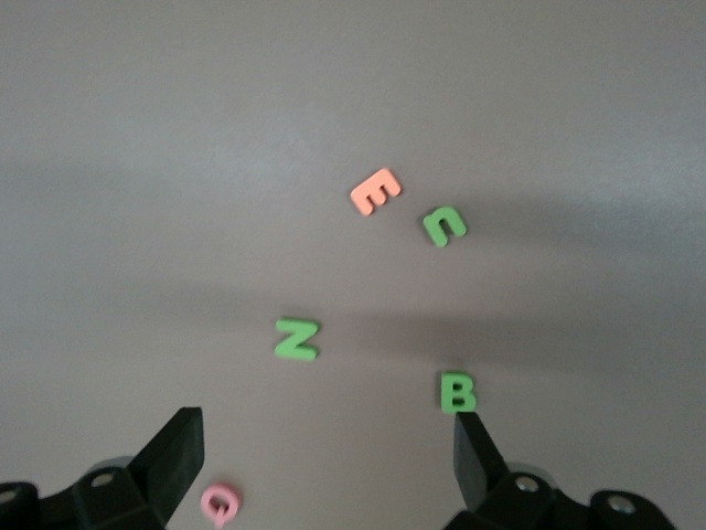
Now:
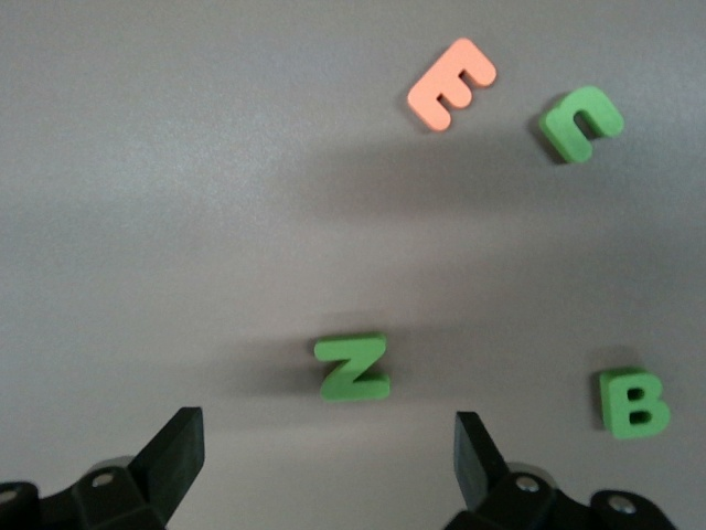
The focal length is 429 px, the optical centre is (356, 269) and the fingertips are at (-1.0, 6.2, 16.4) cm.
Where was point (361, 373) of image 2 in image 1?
[300, 343]
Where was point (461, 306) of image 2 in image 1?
[366, 316]
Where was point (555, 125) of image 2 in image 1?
[428, 224]
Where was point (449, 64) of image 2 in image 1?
[376, 180]
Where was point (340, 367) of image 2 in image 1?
[288, 337]
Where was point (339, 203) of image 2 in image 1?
[303, 242]
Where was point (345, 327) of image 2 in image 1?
[296, 314]
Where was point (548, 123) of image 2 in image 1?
[425, 222]
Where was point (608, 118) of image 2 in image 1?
[457, 226]
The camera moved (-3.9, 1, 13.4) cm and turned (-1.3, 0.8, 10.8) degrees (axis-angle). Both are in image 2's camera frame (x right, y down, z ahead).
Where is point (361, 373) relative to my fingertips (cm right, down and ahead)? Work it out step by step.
Match in image 1: (300, 343)
Lens distortion: small
Corrected for the turn = (300, 343) rotated by (1.3, -0.8, -10.8) degrees = (308, 343)
Parallax in x = 308 - 361 = -53 px
Pixels from centre = 308 - 356 = -48 px
Depth = (focal length * move right - pixels from centre * move ahead) / parallax = (429 * (-3.9) - (-48) * 13.4) / (-53) = (-1673.1 - (-643.2)) / (-53) = -1029.9 / (-53) = 19.4 cm
Right of the camera = (x - centre x) * depth / focal length = (361 - 356) * 19.4 / 429 = 0.2 cm
Down from the camera = (y - centre y) * depth / focal length = (373 - 269) * 19.4 / 429 = 4.7 cm
From the fingertips = (right, down, depth) - fingertips = (0.2, 4.7, 19.4) - (-1.0, 6.2, 16.4) = (1.2, -1.5, 3.0) cm
Between the fingers? no
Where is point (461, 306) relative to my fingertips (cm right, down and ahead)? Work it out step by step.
Match in image 1: (366, 316)
Lens distortion: small
Corrected for the turn = (366, 316) rotated by (1.3, -0.8, -10.8) degrees = (368, 304)
Parallax in x = 368 - 461 = -93 px
Pixels from centre = 368 - 356 = 12 px
Depth = (focal length * move right - pixels from centre * move ahead) / parallax = (429 * (-3.9) - 12 * 13.4) / (-93) = (-1673.1 - 160.8) / (-93) = -1833.9 / (-93) = 19.7 cm
Right of the camera = (x - centre x) * depth / focal length = (461 - 356) * 19.7 / 429 = 4.8 cm
Down from the camera = (y - centre y) * depth / focal length = (306 - 269) * 19.7 / 429 = 1.7 cm
From the fingertips = (right, down, depth) - fingertips = (4.8, 1.7, 19.7) - (-1.0, 6.2, 16.4) = (5.8, -4.5, 3.3) cm
Between the fingers? no
